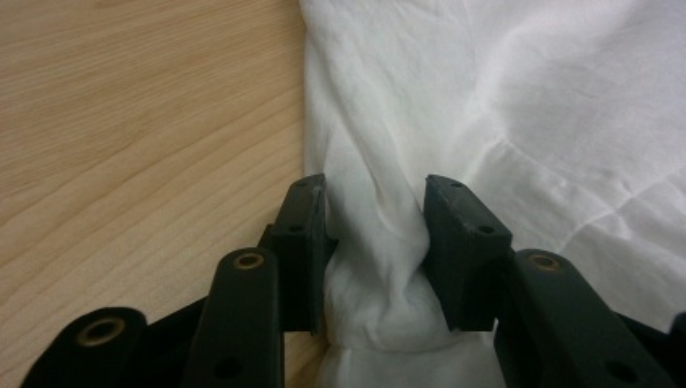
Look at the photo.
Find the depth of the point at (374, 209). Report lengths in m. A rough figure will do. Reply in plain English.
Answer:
The z-distance from the camera to the point at (374, 209) is 0.10 m.
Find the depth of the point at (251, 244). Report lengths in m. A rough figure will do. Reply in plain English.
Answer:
The z-distance from the camera to the point at (251, 244) is 0.12 m.
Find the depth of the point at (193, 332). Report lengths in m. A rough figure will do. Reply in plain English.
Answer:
The z-distance from the camera to the point at (193, 332) is 0.07 m.
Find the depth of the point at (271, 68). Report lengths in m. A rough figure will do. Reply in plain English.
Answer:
The z-distance from the camera to the point at (271, 68) is 0.16 m.
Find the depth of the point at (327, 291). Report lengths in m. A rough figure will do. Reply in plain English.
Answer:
The z-distance from the camera to the point at (327, 291) is 0.10 m.
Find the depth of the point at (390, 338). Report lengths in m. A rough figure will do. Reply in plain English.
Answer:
The z-distance from the camera to the point at (390, 338) is 0.09 m.
